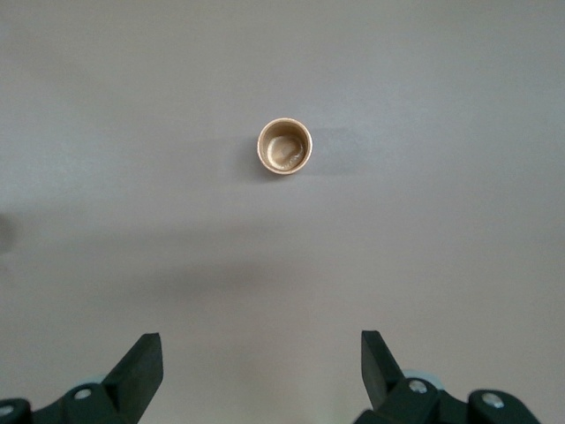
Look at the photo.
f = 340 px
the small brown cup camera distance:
61.6 cm
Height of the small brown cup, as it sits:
8.9 cm
